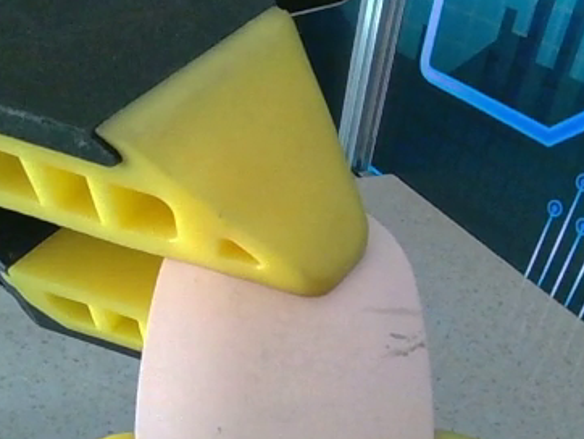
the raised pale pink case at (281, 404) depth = 3.3 inches
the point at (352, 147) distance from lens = 35.2 inches
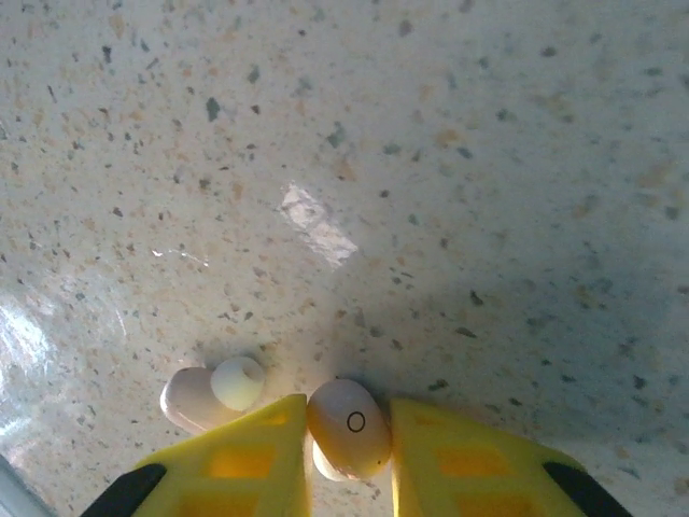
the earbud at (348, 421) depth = 3.4 inches
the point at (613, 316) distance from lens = 2.8 inches
